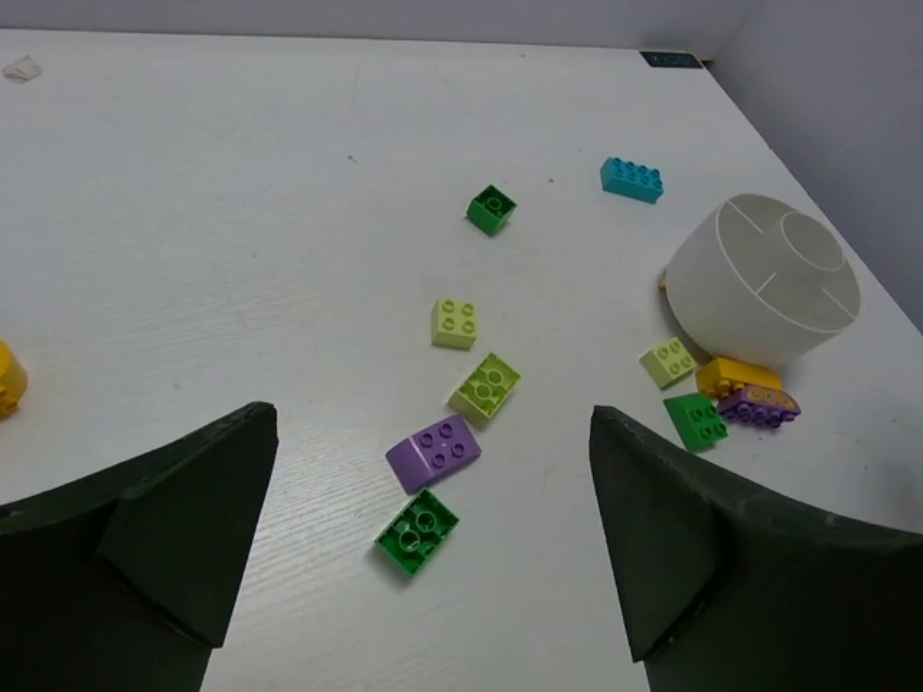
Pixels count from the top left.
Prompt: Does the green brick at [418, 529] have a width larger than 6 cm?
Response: No.

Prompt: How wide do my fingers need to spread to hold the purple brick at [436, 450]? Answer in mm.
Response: I'd say 33 mm.

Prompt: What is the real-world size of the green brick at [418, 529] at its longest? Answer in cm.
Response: Probably 4.7 cm.

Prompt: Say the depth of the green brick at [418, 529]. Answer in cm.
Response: 35.3 cm or so.

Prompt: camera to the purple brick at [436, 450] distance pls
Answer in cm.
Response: Approximately 38.5 cm.

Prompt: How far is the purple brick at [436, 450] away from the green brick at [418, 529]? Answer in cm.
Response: The distance is about 5.6 cm.

